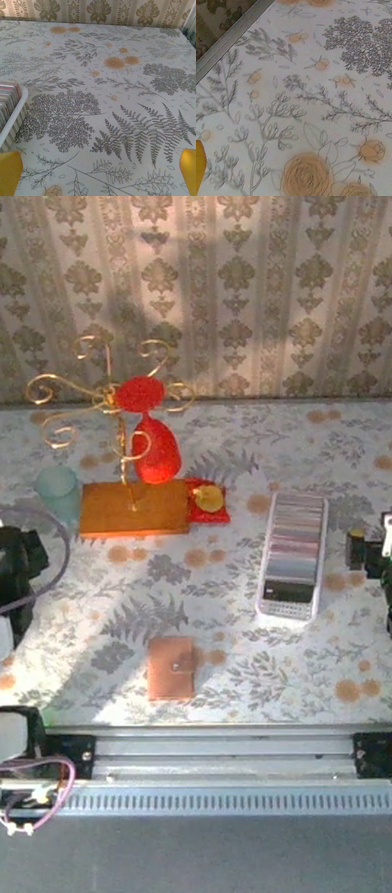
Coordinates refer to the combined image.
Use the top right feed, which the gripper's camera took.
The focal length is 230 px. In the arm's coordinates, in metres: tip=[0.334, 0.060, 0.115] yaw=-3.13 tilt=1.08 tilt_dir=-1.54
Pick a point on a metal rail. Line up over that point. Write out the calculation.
Metal rail: at (236, 34)
Spot straight below the gripper: (326, 186)
Error right in the image ≈ -0.101 m
Error up in the image ≈ 0.163 m
Image right, in the arm's axes = (cos(yaw), sin(yaw)) = (cos(-3.13), sin(-3.13)) = (-1.000, -0.012)
Image up, in the arm's axes = (-sin(yaw), cos(yaw)) = (0.012, -1.000)
Move = error right × image right + error up × image up = -0.101 × (-1.000, -0.012) + 0.163 × (0.012, -1.000) = (0.103, -0.162) m
Goal = tip + move = (0.334, 0.060) + (0.103, -0.162) = (0.437, -0.102) m
Length of the move = √(0.103² + (-0.162)²) = 0.192 m
Already lined up (within 0.02 m)? 0.192 ≥ 0.02, so no
